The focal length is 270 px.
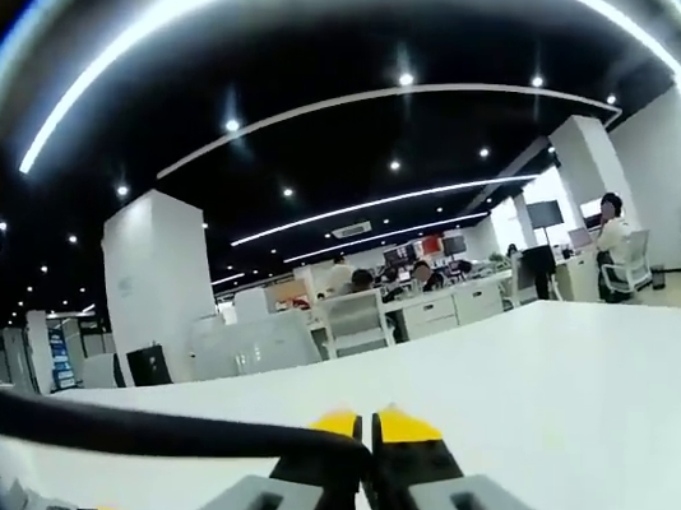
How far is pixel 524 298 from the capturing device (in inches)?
67.88

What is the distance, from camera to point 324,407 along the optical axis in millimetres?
360

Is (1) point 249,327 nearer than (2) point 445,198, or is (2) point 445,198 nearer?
(1) point 249,327

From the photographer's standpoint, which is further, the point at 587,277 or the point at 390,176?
the point at 390,176

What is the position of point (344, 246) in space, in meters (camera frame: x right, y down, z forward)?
(0.068, -0.129, 4.201)

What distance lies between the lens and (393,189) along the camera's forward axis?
407.0 centimetres

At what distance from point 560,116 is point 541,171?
5.595 feet

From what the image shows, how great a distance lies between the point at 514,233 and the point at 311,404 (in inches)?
180.11

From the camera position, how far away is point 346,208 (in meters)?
4.067

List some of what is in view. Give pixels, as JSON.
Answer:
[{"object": "black cable", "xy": [144, 432]}]

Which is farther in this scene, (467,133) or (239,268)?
(239,268)

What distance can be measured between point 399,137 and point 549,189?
3.347m

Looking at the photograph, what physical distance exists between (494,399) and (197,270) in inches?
128.25

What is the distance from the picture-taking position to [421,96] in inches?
100.51

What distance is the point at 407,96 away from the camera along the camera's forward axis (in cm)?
253.8

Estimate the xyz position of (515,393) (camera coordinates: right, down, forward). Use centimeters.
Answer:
(19.5, 15.2, 22.5)

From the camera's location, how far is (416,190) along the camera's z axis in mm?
4007

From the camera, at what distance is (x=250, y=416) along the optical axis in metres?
0.370
